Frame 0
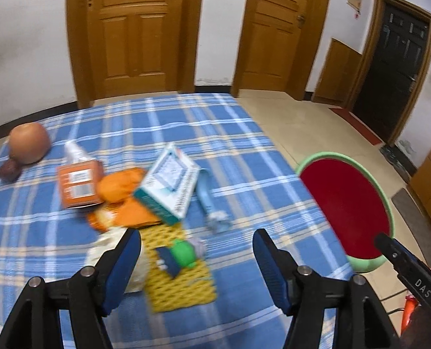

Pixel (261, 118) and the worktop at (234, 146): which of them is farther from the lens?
pixel (261, 118)

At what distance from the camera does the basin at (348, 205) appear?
about 0.39 m

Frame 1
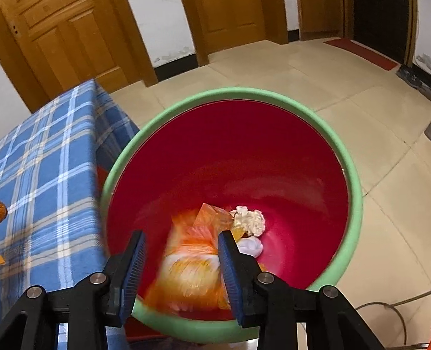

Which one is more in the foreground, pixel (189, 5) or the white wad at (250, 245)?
the white wad at (250, 245)

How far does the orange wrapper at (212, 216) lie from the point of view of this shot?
about 0.35 m

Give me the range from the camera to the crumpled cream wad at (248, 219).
about 0.37 m

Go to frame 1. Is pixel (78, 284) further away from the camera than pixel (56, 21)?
no

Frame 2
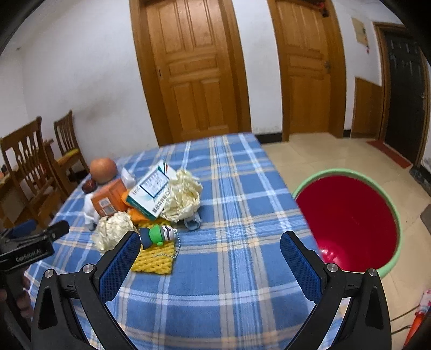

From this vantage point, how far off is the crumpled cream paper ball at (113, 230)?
about 0.17 m

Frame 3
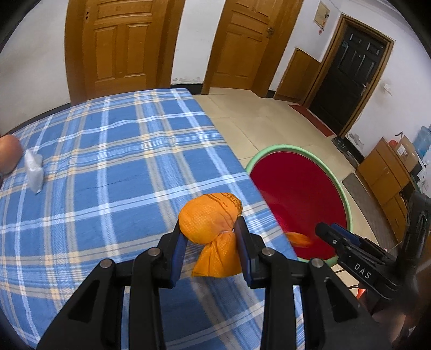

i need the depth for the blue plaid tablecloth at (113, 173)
about 0.17 m

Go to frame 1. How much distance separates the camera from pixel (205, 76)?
about 1.47 m

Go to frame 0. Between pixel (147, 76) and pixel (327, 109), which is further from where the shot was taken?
pixel (327, 109)

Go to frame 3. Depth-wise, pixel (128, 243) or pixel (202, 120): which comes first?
pixel (128, 243)

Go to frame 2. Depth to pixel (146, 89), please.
about 1.31 m

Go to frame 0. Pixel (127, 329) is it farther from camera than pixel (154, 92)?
no

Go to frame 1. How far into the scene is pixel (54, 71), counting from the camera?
about 1.22 m

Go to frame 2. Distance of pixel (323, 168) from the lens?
about 1.20 m

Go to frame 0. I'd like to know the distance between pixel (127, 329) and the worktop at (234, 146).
about 0.27 m

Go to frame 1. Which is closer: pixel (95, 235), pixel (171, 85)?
pixel (95, 235)

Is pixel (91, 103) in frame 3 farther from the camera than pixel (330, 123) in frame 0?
no

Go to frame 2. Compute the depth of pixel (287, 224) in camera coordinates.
about 0.20 m

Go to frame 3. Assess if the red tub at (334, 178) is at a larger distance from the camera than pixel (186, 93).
no

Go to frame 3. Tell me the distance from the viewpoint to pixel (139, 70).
about 1.25 m

